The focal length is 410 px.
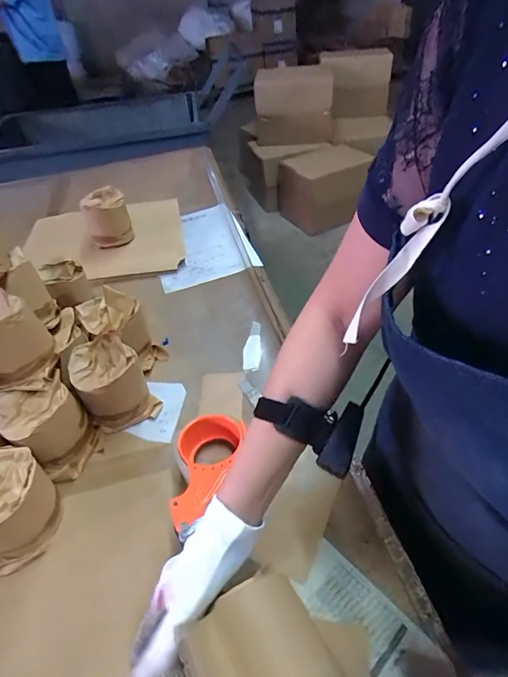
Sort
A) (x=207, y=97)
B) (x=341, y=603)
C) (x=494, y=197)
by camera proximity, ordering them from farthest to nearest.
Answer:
1. (x=207, y=97)
2. (x=341, y=603)
3. (x=494, y=197)

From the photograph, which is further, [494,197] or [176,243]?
[176,243]

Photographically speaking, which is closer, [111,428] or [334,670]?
[334,670]

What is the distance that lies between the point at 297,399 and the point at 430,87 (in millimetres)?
261

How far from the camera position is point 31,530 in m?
0.481

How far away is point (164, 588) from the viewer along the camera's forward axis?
0.357 meters

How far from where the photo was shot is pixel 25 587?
1.497 feet

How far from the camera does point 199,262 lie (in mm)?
913

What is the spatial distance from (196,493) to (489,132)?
416 mm

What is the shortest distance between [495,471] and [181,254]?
923 millimetres

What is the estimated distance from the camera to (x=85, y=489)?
543 millimetres

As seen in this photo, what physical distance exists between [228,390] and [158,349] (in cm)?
15.9

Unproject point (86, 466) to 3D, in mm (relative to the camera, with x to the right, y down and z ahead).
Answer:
(-228, 174, 556)

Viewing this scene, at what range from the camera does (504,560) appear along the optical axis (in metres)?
0.340

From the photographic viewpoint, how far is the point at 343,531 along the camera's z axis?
0.463m

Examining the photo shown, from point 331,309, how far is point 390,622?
312 mm

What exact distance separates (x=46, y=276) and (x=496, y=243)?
2.521 ft

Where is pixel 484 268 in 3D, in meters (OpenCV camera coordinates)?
(0.121, -0.037, 0.215)

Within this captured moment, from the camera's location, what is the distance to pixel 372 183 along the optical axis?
0.300 meters

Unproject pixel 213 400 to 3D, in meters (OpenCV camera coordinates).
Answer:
(-0.061, 0.094, 0.616)

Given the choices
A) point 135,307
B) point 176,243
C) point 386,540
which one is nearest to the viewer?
point 386,540

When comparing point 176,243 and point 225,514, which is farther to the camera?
point 176,243

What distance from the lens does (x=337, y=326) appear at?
38.6 centimetres
